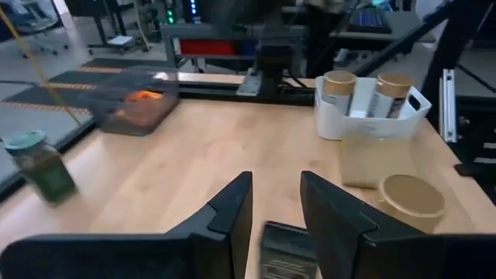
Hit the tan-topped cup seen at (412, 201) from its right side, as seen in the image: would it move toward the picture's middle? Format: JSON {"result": "yes"}
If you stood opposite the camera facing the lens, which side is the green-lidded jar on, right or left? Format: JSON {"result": "right"}
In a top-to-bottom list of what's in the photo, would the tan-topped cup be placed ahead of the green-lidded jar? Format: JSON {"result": "no"}
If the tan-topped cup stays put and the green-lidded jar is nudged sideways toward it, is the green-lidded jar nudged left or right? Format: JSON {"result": "right"}
